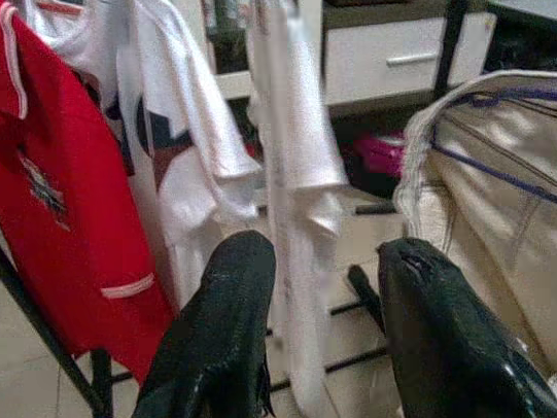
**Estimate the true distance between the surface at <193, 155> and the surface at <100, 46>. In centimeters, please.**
approximately 12.9 centimeters

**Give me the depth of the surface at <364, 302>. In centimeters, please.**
approximately 104.0 centimeters

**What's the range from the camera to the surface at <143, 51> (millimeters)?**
approximately 367 millimeters

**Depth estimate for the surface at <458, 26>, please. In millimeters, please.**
approximately 685 millimeters

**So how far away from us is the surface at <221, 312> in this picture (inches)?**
approximately 2.7 inches

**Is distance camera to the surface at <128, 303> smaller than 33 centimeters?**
no

